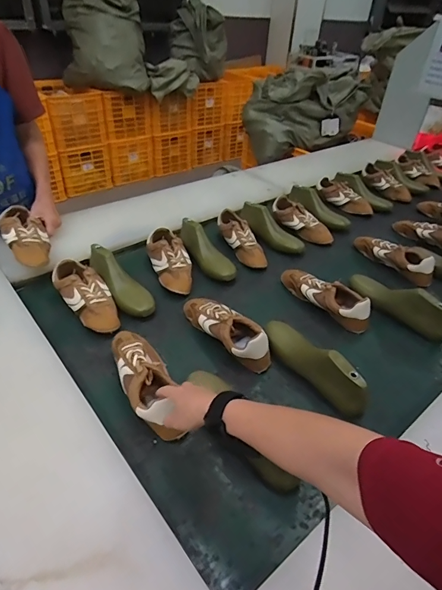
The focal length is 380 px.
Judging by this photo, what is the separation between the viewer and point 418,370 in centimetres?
83.4

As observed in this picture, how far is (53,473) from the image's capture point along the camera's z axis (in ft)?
1.859

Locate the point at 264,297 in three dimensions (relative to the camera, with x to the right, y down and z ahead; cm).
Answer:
(11.6, 0.7, 101.3)

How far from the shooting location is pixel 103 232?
1.097 metres

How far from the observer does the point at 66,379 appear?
694 millimetres

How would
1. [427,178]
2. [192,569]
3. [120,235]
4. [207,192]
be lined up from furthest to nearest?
[427,178], [207,192], [120,235], [192,569]

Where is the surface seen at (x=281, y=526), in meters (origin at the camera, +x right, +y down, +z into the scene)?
(0.090, 0.346, 0.565)

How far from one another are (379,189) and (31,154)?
1331 millimetres

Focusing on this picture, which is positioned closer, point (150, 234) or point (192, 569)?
point (192, 569)

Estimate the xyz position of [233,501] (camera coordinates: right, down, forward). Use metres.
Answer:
(0.020, 0.323, 0.591)

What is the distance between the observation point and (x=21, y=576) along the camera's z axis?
18.26 inches

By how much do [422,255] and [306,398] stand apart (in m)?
0.639

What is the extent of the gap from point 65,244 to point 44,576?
81.1 centimetres

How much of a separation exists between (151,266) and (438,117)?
1814 millimetres

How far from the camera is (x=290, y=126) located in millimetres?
2000

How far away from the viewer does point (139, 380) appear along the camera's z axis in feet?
2.204

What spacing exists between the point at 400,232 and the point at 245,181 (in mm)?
615

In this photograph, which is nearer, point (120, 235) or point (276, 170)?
point (120, 235)

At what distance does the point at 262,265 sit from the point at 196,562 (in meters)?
0.750

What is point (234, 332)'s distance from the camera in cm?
82.5

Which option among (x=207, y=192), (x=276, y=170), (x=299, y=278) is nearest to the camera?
(x=299, y=278)

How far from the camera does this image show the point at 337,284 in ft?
3.080

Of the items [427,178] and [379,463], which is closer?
[379,463]
